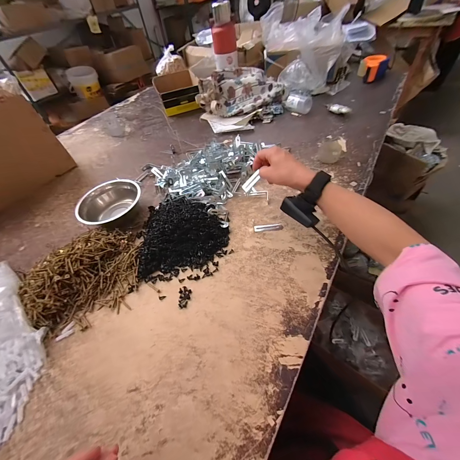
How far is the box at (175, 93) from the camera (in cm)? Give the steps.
Endpoints: (171, 73), (183, 113)
Real size ≈ 19.6 cm
Size in pixels = √((183 − 171)² + (113 − 73)²) = 42 px
Focal length ≈ 210 px
Distance from the camera = focal length × real size ÷ size in pixels = 210 × 19.6 ÷ 42 = 98.0 cm
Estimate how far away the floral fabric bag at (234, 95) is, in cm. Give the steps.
Endpoints: (195, 99), (284, 86)
Real size ≈ 35.7 cm
Size in pixels = √((284 − 195)² + (99 − 86)²) = 90 px
Distance from the camera = focal length × real size ÷ size in pixels = 210 × 35.7 ÷ 90 = 83.3 cm
